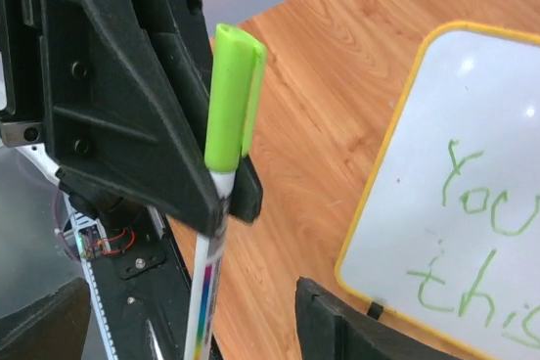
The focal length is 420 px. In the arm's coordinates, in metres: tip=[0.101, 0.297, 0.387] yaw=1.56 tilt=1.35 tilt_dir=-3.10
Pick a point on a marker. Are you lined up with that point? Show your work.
Marker: at (207, 264)
Going straight down, the gripper lands at: (196, 292)
Error right in the image ≈ 0.007 m
Error up in the image ≈ 0.006 m
Image right, in the arm's axes = (cos(yaw), sin(yaw)) = (cos(1.56), sin(1.56)) = (0.011, 1.000)
Image up, in the arm's axes = (-sin(yaw), cos(yaw)) = (-1.000, 0.011)
Move = error right × image right + error up × image up = 0.007 × (0.011, 1.000) + 0.006 × (-1.000, 0.011) = (-0.006, 0.007) m
Goal = tip + move = (0.101, 0.297) + (-0.006, 0.007) = (0.095, 0.304) m
Distance to move = √((-0.006)² + 0.007²) = 0.009 m
Lined up (within 0.02 m)? 0.009 < 0.02, so yes
